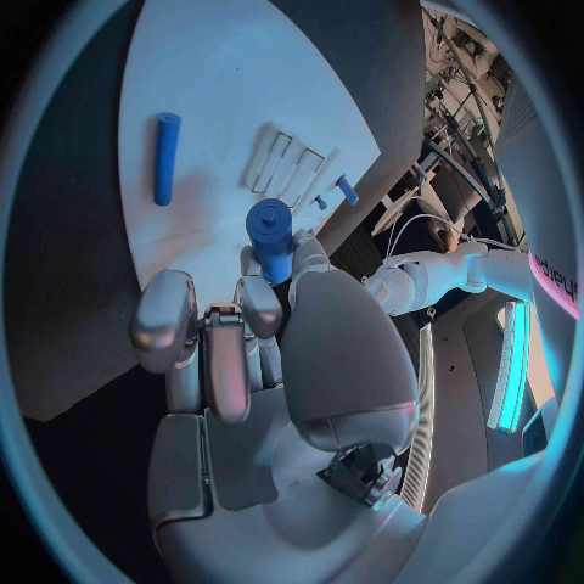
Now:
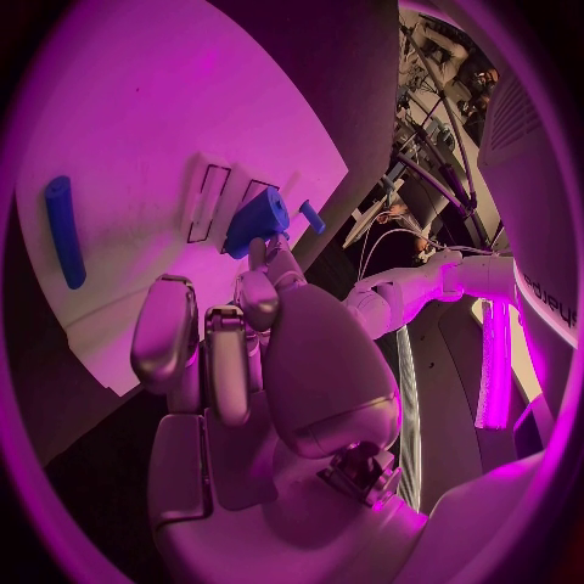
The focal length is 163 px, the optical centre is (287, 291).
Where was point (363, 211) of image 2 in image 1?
[393, 198]
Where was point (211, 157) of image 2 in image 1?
[278, 127]
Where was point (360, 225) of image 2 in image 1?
[391, 213]
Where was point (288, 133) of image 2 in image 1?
[333, 115]
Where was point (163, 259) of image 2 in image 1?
[228, 204]
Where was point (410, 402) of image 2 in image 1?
[426, 400]
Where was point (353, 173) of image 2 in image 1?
[385, 156]
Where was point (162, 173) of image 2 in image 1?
[243, 132]
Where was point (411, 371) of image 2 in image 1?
[431, 371]
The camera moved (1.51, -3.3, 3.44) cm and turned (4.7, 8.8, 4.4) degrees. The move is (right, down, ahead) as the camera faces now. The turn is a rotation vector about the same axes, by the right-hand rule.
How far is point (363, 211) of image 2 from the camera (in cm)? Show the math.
Same point in image 1: (393, 198)
Lens distortion: too large to triangulate
Depth ≈ 148.3 cm
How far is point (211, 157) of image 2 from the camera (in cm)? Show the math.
Same point in image 1: (278, 127)
Lens distortion: too large to triangulate
Depth ≈ 8.5 cm
